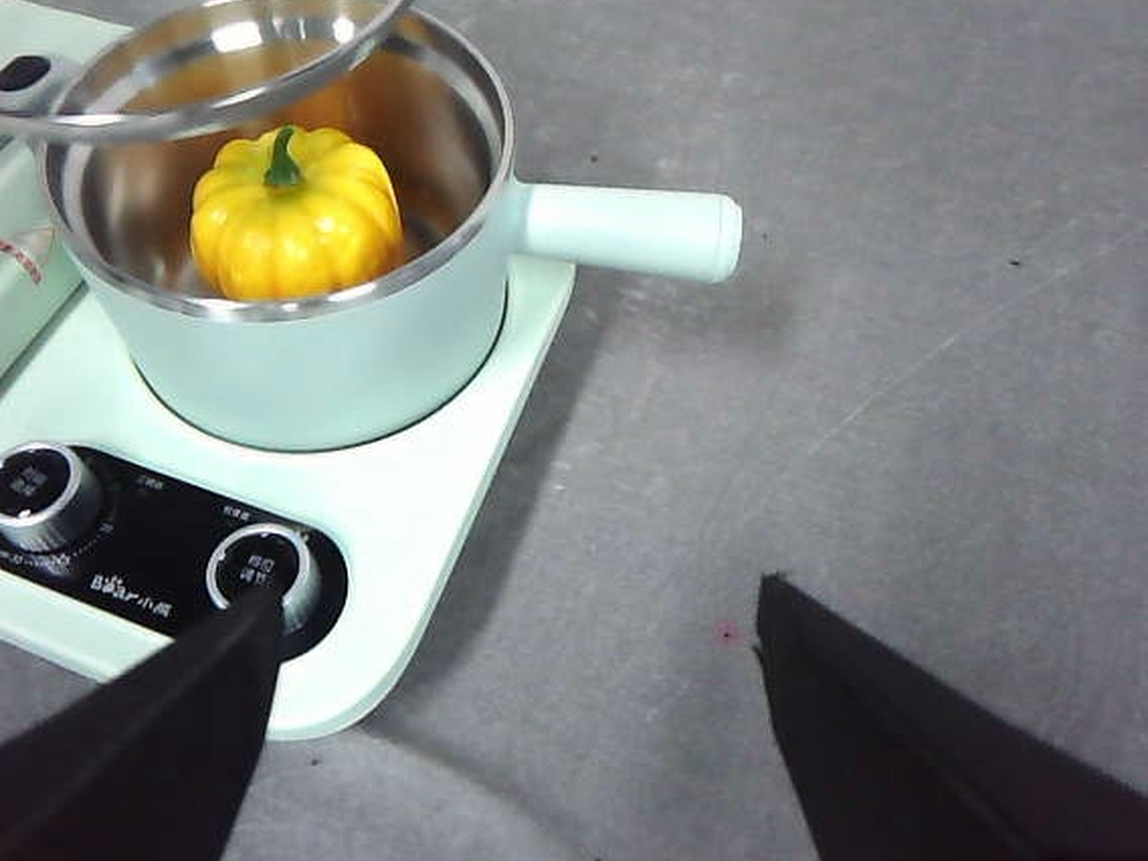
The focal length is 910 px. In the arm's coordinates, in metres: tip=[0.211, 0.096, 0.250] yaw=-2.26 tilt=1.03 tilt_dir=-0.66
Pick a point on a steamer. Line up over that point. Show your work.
Steamer: pixel (322, 364)
Spot straight below the gripper: below the picture
Offset right in the picture ≈ -0.068 m
Offset up in the picture ≈ 0.133 m
Picture right, in the arm's axes = (cos(yaw), sin(yaw)) = (cos(-2.26), sin(-2.26)) = (-0.636, -0.772)
Picture up, in the arm's axes = (-sin(yaw), cos(yaw)) = (0.772, -0.636)
Move = offset right × picture right + offset up × picture up = -0.068 × (-0.636, -0.772) + 0.133 × (0.772, -0.636) = (0.146, -0.032) m
Goal = tip + move = (0.211, 0.096) + (0.146, -0.032) = (0.357, 0.064) m
Length of the move = √(0.146² + (-0.032)²) = 0.149 m
Lined up before the move (within 0.02 m)? 0.149 ≥ 0.02, so no
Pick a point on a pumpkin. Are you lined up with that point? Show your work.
Pumpkin: pixel (296, 213)
Spot straight below the gripper: below the picture
Offset right in the picture ≈ -0.088 m
Offset up in the picture ≈ 0.205 m
Picture right, in the arm's axes = (cos(yaw), sin(yaw)) = (cos(-2.26), sin(-2.26)) = (-0.636, -0.772)
Picture up, in the arm's axes = (-sin(yaw), cos(yaw)) = (0.772, -0.636)
Move = offset right × picture right + offset up × picture up = -0.088 × (-0.636, -0.772) + 0.205 × (0.772, -0.636) = (0.214, -0.062) m
Goal = tip + move = (0.211, 0.096) + (0.214, -0.062) = (0.425, 0.034) m
Length of the move = √(0.214² + (-0.062)²) = 0.223 m
Lined up (within 0.02 m)? 0.223 ≥ 0.02, so no
